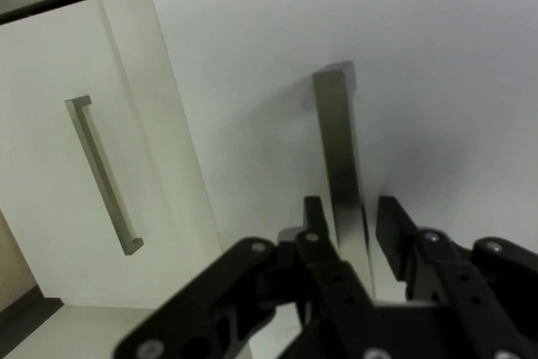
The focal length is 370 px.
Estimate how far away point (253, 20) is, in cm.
15.6
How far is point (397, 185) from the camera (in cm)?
16.7
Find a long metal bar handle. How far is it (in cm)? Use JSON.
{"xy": [131, 243], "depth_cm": 56.4}
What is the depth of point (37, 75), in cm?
53.0
